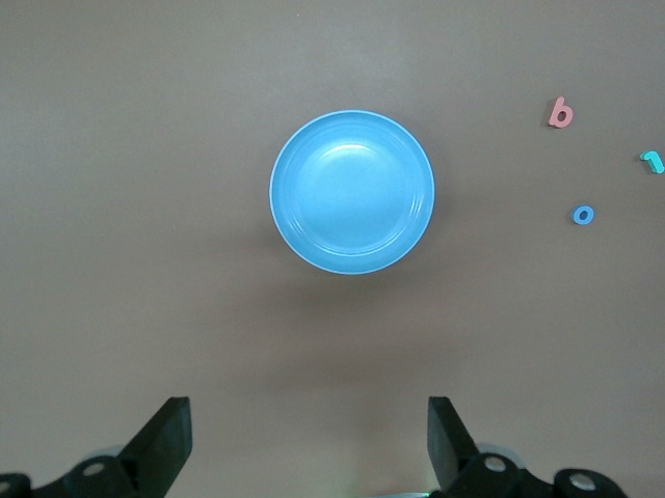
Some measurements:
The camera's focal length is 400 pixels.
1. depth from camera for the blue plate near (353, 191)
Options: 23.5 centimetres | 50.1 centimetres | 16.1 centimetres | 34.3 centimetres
50.1 centimetres
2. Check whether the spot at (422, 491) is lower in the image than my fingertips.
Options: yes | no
yes
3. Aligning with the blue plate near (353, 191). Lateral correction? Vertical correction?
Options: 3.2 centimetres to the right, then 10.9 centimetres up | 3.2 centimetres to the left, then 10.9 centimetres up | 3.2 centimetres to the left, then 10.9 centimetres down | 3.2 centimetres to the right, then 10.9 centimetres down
3.2 centimetres to the right, then 10.9 centimetres up
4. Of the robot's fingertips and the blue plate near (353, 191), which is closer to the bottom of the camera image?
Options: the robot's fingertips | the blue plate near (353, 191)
the robot's fingertips
